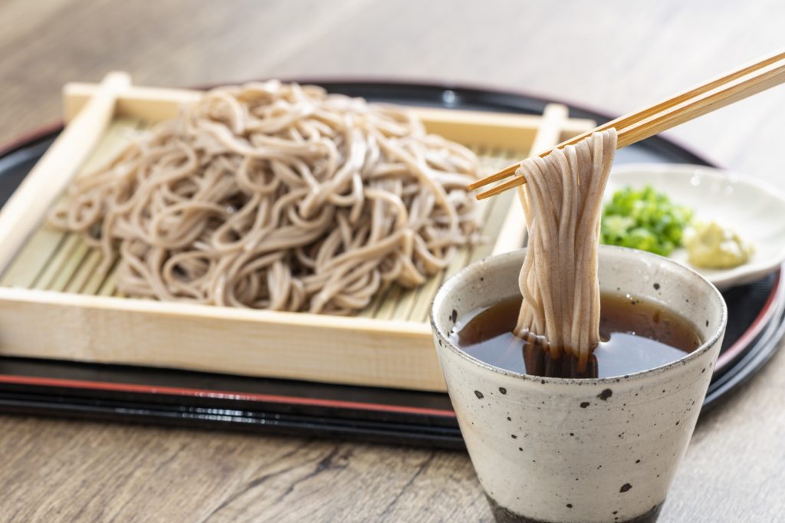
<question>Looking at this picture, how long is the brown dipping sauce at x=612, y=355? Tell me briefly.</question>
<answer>7.3 cm or so.</answer>
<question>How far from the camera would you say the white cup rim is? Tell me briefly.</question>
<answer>42.5 cm or so.</answer>
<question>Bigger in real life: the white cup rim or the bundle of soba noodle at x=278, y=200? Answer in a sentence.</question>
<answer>The bigger one is the bundle of soba noodle.</answer>
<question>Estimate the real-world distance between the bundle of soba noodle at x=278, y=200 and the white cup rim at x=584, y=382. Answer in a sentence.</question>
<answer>It's about 24.6 cm.</answer>
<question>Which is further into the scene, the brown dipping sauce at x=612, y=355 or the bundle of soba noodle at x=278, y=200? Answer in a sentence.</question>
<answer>I think the bundle of soba noodle.</answer>
